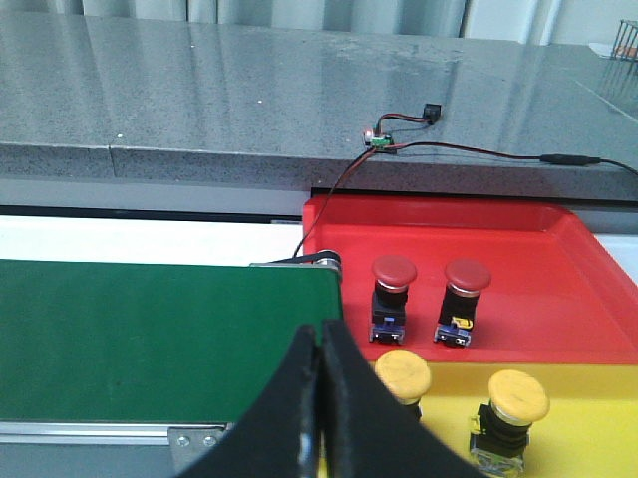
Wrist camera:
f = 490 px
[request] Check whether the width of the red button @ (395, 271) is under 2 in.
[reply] Yes
